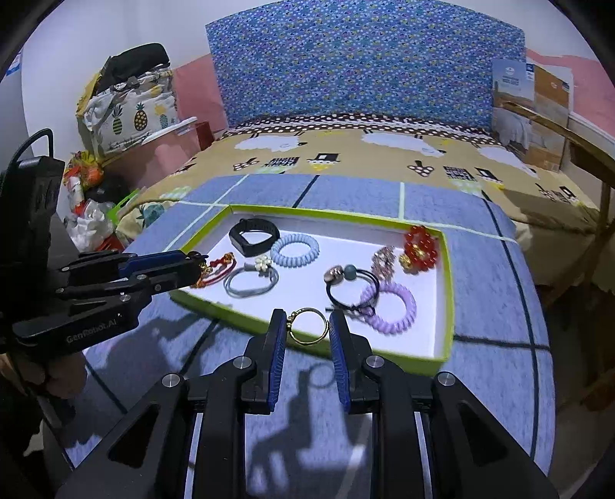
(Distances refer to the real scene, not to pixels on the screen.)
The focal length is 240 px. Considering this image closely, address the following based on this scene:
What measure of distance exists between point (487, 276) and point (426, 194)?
184 mm

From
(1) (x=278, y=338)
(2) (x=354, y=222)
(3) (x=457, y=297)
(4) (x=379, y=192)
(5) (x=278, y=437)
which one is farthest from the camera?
(4) (x=379, y=192)

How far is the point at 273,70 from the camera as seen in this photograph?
106.6 cm

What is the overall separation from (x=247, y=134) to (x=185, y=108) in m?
0.731

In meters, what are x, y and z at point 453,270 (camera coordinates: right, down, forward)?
(0.160, 0.014, 0.221)

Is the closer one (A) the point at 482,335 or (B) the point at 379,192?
(A) the point at 482,335

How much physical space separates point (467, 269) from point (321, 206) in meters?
0.218

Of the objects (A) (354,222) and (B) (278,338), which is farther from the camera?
(A) (354,222)

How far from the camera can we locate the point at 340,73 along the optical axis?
101.1 centimetres

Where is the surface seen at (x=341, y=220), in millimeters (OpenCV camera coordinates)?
(42, -43, 270)

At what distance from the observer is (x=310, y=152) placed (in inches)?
29.93

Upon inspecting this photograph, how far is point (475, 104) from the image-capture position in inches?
34.31

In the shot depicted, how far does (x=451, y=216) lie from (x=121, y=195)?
1311 mm

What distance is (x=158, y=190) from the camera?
26.58 inches

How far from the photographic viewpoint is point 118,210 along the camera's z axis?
813mm

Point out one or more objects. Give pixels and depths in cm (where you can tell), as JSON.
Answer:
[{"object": "grey tie", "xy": [252, 283]}, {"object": "purple coil", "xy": [390, 309], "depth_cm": 20.1}, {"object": "thin gold ring", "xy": [308, 325]}, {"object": "black tie", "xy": [352, 290]}]

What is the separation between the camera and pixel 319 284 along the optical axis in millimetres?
233

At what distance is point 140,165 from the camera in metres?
0.890
